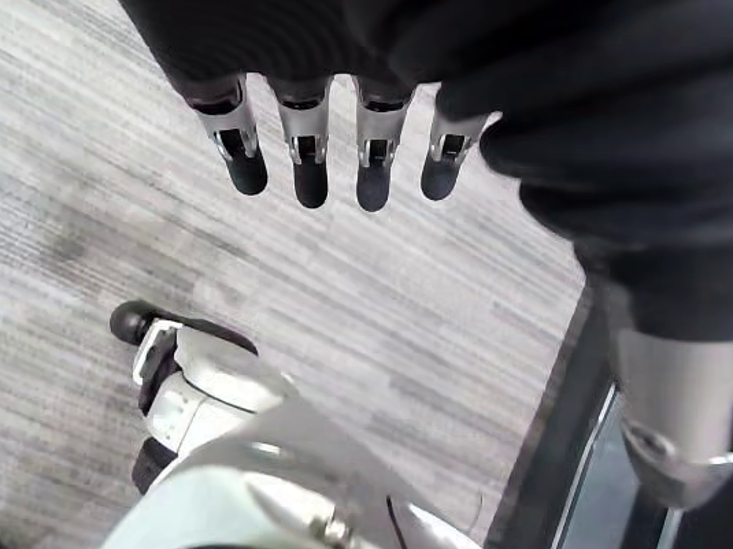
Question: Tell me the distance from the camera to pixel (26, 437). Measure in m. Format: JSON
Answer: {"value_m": 0.479}

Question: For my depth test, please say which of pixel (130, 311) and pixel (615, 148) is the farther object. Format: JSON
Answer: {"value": "pixel (130, 311)"}

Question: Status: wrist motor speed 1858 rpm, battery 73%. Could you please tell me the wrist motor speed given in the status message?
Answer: 1858 rpm

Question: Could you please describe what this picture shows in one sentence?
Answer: A robotic hand with black-tipped fingers is seen from its wrist above a streaky grey floor, with white robot parts below and a dark-edged structure at the right.

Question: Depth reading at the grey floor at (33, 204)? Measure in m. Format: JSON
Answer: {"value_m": 0.509}

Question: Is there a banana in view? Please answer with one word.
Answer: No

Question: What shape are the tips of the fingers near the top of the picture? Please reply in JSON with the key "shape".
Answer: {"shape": "rounded"}

